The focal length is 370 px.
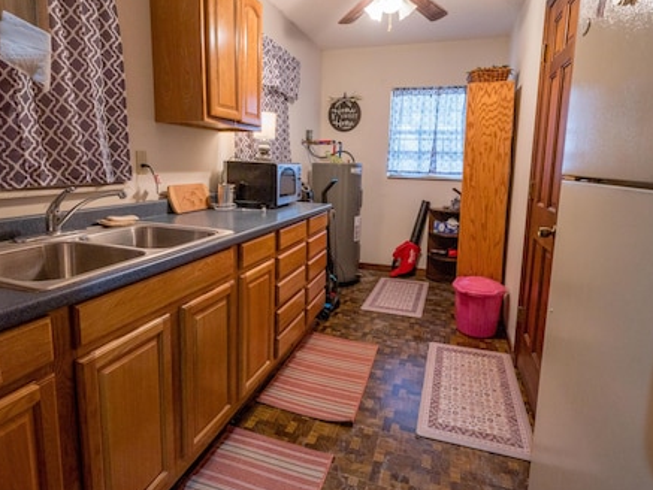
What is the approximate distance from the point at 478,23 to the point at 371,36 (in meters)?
0.99

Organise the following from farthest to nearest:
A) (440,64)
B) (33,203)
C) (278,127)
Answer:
1. (440,64)
2. (278,127)
3. (33,203)

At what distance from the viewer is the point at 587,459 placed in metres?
0.78

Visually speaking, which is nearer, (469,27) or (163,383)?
(163,383)

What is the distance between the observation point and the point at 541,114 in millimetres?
2053

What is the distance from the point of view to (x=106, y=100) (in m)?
1.63

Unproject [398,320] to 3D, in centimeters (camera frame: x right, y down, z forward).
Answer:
(56, 58, 300)

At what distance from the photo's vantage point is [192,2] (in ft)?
5.72

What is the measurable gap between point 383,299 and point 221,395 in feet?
6.76

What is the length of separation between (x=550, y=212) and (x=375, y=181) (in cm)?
255

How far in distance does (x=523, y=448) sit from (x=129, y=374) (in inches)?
63.3

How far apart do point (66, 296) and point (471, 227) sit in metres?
2.88

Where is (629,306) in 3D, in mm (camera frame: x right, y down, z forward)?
(508, 101, 637)

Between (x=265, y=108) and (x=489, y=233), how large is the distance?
6.83 feet

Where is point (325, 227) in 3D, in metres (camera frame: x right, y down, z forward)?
(-0.01, -0.13, 2.70)

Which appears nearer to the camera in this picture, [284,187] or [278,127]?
[284,187]

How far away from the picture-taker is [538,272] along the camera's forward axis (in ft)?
6.40

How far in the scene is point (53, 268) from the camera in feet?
4.46

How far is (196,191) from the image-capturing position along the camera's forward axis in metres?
2.21

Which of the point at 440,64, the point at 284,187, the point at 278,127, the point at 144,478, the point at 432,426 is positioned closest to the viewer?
the point at 144,478

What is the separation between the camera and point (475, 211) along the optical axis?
3083 mm

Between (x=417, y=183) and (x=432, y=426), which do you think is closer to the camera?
(x=432, y=426)

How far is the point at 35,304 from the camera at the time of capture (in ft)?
2.68
